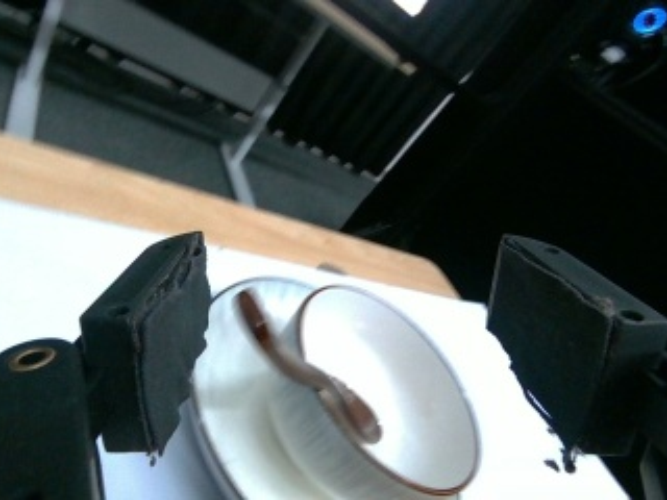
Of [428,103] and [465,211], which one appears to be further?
[428,103]

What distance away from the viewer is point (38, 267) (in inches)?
8.97

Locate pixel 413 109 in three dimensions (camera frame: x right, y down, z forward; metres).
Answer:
(0.430, -0.762, 2.476)

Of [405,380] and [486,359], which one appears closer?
[405,380]

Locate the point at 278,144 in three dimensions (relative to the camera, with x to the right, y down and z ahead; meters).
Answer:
(-0.286, -0.539, 2.308)

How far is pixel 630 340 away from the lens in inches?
2.79

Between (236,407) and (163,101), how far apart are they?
6.241ft

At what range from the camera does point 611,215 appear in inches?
45.57

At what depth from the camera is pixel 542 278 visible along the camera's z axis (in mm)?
87

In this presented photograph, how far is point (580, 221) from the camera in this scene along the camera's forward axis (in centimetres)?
120.3

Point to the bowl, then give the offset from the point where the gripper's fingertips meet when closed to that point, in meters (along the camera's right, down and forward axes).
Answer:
(409, 394), offset (0.040, 0.076, 0.150)

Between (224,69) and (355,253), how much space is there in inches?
51.39

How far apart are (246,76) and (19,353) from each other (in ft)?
5.626

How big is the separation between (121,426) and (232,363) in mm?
188

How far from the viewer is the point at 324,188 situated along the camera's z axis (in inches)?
88.46

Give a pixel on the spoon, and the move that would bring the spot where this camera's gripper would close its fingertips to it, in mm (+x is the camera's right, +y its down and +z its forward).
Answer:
(299, 365), offset (-18, 42, 79)

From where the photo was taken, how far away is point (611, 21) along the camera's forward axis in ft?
4.089

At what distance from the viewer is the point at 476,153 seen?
4.512 ft

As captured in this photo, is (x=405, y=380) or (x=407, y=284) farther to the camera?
(x=407, y=284)
